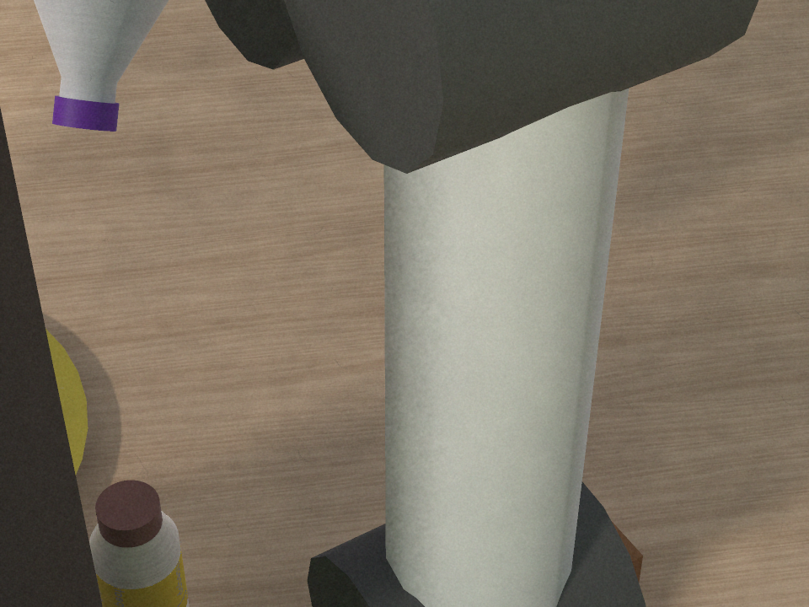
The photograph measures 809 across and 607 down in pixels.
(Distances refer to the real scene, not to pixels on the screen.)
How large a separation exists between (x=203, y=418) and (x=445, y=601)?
342 millimetres

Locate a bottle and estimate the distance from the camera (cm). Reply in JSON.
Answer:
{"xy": [136, 550], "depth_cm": 83.2}

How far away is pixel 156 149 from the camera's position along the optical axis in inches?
45.48

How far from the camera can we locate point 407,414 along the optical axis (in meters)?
0.62

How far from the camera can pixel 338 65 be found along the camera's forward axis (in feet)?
1.69

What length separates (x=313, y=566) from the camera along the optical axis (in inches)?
28.93

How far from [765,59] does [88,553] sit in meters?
0.67

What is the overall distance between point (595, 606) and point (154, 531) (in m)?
0.23

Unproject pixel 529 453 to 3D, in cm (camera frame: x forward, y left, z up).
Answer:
(61.4, -4.3, -5.1)

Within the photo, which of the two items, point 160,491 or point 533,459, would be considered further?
point 160,491

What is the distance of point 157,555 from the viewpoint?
0.84m

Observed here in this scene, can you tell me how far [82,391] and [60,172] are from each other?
21.0 centimetres

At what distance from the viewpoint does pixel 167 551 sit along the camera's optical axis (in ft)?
2.76

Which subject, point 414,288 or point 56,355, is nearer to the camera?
point 414,288

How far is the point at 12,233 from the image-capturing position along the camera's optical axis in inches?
23.72

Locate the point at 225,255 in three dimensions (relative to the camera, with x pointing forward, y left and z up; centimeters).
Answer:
(108.4, 10.9, 2.9)

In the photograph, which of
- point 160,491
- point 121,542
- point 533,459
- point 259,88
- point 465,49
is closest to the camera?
point 465,49

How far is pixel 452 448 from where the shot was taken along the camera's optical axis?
612 millimetres
